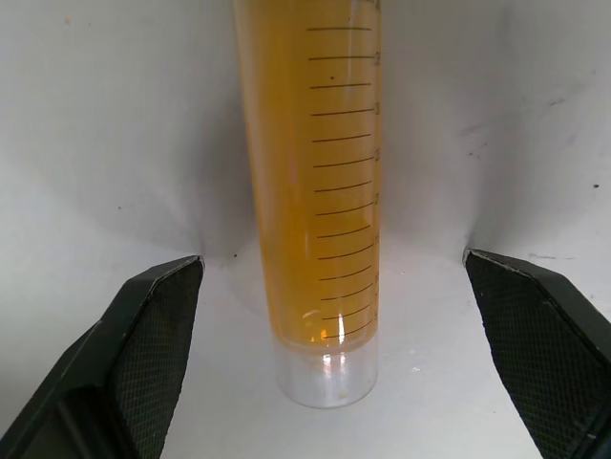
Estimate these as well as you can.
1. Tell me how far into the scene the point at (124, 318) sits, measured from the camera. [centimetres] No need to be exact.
Looks like 6 centimetres.
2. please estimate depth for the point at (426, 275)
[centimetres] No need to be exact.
11 centimetres, roughly.
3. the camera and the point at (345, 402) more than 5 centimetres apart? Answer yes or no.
yes
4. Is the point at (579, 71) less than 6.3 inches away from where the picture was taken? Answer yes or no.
yes
